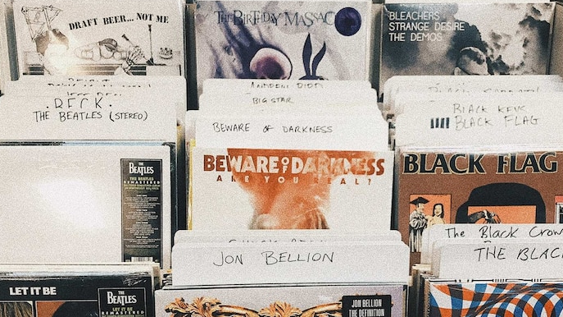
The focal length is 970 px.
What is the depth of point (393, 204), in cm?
149.9
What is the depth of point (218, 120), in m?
1.466
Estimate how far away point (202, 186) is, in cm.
146.4
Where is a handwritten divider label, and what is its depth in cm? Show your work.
Location: (289, 263)
Opposite edges: (171, 264), (407, 261)
Size in pixels = sqrt((407 - 171)^2 + (264 - 261)^2) = 236 px
Real size ≈ 32.2 cm
Depth = focal length * real size / size in pixels = 970 * 32.2 / 236 = 132.3 cm
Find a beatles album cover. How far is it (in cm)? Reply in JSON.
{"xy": [71, 203], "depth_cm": 147.9}
